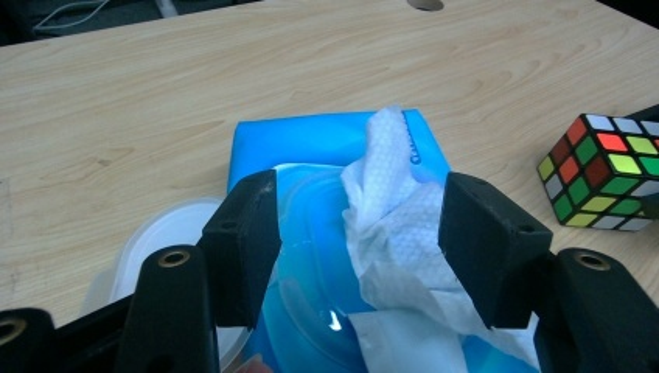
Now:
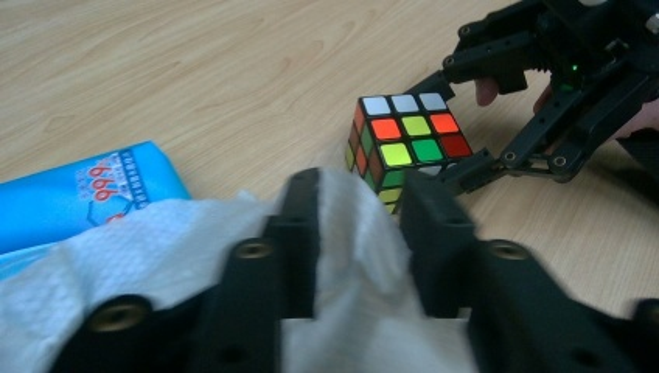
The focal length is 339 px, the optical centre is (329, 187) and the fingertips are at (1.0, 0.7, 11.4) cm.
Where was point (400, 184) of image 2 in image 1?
[619, 193]
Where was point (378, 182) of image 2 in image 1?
[595, 187]
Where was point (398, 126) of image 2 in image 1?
[624, 142]
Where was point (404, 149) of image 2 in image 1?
[632, 162]
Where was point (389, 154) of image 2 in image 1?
[618, 162]
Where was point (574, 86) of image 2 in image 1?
out of view
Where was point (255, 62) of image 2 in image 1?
[452, 79]
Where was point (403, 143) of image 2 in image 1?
[630, 156]
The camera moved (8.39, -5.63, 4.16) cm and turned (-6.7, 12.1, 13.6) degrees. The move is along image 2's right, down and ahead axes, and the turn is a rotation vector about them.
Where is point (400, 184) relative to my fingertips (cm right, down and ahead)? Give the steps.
Match in image 1: (619, 193)
Lens distortion: small
Corrected for the turn = (619, 193) rotated by (6.7, -12.1, -13.6) degrees = (506, 103)
Shift in x = 506 - 400 = 106 px
Pixels from centre = 506 - 329 = 177 px
Depth = (focal length * move right - pixels from centre * move ahead) / shift = (339 * 8.39 - 177 * 4.16) / 106 = (2844.21 - 736.32) / 106 = 2107.89 / 106 = 19.9 cm
Right of the camera = (x - centre x) * depth / focal length = (400 - 329) * 19.9 / 339 = 4.2 cm
Down from the camera = (y - centre y) * depth / focal length = (184 - 187) * 19.9 / 339 = -0.2 cm
From the fingertips = (right, down, depth) - fingertips = (4.2, -0.2, 19.9) - (1.0, 0.7, 11.4) = (3.2, -0.9, 8.5) cm
Between the fingers? no
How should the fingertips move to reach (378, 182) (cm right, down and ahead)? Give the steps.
Match in image 1: (595, 187)
Lens distortion: small
Corrected for the turn = (595, 187) rotated by (6.7, -12.1, -13.6) degrees = (487, 102)
Shift in x = 487 - 378 = 109 px
Pixels from centre = 487 - 329 = 158 px
Depth = (focal length * move right - pixels from centre * move ahead) / shift = (339 * 8.39 - 158 * 4.16) / 109 = (2844.21 - 657.28) / 109 = 2186.93 / 109 = 20.1 cm
Right of the camera = (x - centre x) * depth / focal length = (378 - 329) * 20.1 / 339 = 2.9 cm
Down from the camera = (y - centre y) * depth / focal length = (182 - 187) * 20.1 / 339 = -0.3 cm
From the fingertips = (right, down, depth) - fingertips = (2.9, -0.3, 20.1) - (1.0, 0.7, 11.4) = (1.9, -1.0, 8.7) cm
Between the fingers? no
